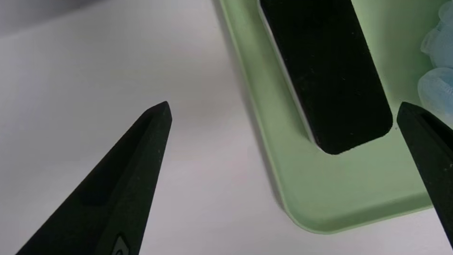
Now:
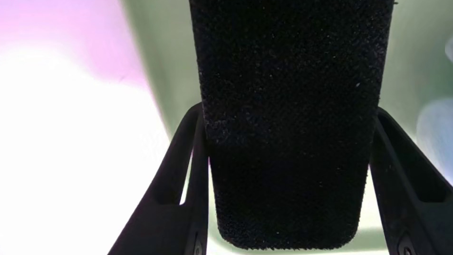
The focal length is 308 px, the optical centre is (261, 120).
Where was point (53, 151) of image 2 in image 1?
[170, 173]
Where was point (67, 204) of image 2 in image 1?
[175, 220]
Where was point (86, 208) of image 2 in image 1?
[190, 221]
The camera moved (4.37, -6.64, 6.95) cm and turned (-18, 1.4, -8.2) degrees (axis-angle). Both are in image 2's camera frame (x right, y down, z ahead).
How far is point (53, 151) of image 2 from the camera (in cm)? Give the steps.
In image 1: (170, 173)
Lens distortion: small
With the camera's turn undone = (170, 173) rotated by (18, -1.4, 8.2) degrees = (162, 61)
Shift in x = 162 - 53 = 109 px
Pixels from centre = 162 - 261 = -99 px
Depth = (focal length · move right - pixels from centre · move ahead) / shift = (308 · 4.37 - (-99) · 6.95) / 109 = (1345.96 - (-688.05)) / 109 = 2034.01 / 109 = 18.7 cm
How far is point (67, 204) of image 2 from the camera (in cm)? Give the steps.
In image 1: (175, 220)
Lens distortion: small
With the camera's turn undone = (175, 220) rotated by (18, -1.4, 8.2) degrees = (165, 107)
Shift in x = 165 - 67 = 98 px
Pixels from centre = 165 - 261 = -96 px
Depth = (focal length · move right - pixels from centre · move ahead) / shift = (308 · 4.37 - (-96) · 6.95) / 98 = (1345.96 - (-667.2)) / 98 = 2013.16 / 98 = 20.5 cm
